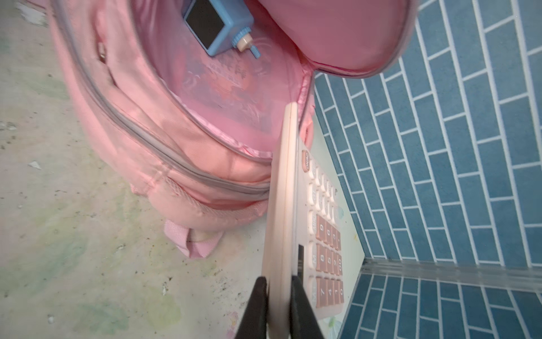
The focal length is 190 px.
quick q: point (122, 265) farther from cam than point (164, 104)? (Y/N) Y
Distance of point (431, 235) from the lens? 515 millimetres
Find the depth of point (56, 152). 165 millimetres
In this picture, how far from the camera is point (491, 152)? 393 millimetres
Point (390, 147) nearer to the lens than point (446, 18)? (Y/N) N
Estimate how far point (122, 265) lies from point (431, 235) in the physical scene. 661 millimetres
